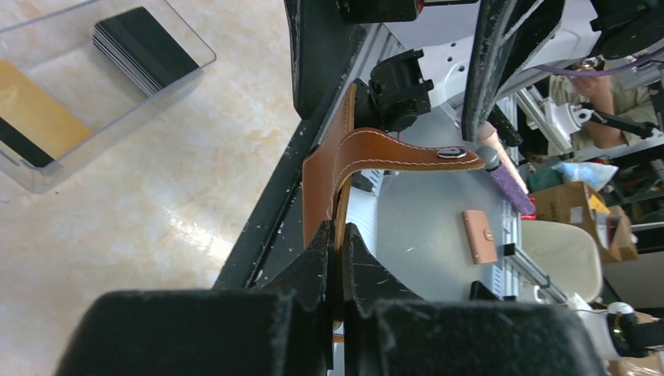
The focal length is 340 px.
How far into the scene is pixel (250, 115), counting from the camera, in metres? The depth is 0.435 metres.
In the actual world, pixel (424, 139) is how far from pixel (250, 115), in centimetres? The distance is about 38.7 centimetres.
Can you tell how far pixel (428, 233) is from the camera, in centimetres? Depth: 59.6 centimetres.
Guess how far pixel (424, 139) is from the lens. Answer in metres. 0.692 metres or so.
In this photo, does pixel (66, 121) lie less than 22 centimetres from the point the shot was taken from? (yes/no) No
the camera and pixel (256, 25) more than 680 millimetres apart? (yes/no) No
